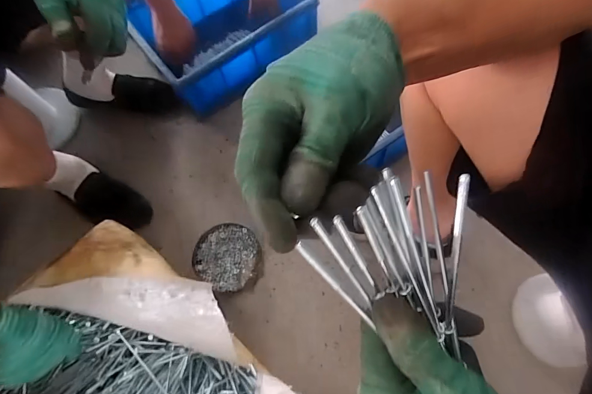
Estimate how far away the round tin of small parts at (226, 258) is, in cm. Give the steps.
Opposite edges: (226, 222), (226, 293)
Real size ≈ 14.8 cm
Size in pixels = 293 - 222 = 71 px
Focal length ≈ 350 px
Depth = focal length * real size / size in pixels = 350 * 14.8 / 71 = 73.0 cm
